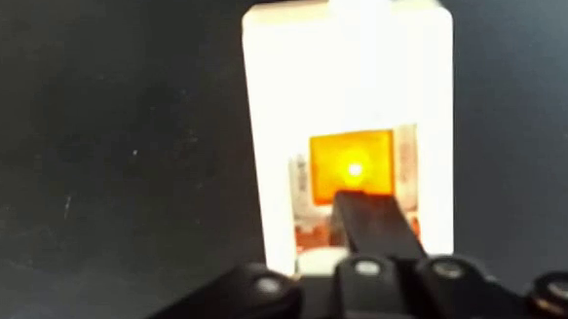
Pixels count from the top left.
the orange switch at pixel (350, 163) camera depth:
0.177 metres
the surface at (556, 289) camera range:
0.124 metres
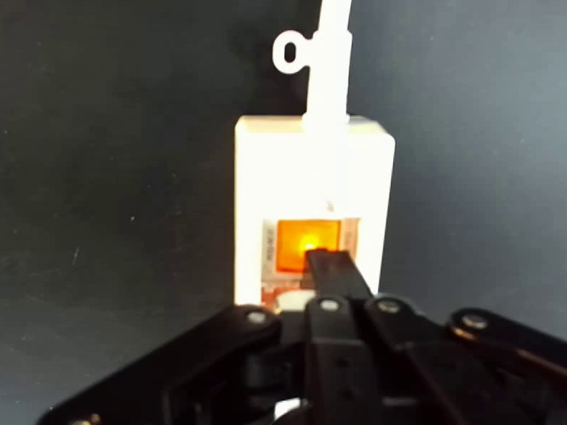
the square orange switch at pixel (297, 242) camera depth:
0.177 metres
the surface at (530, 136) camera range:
0.211 metres
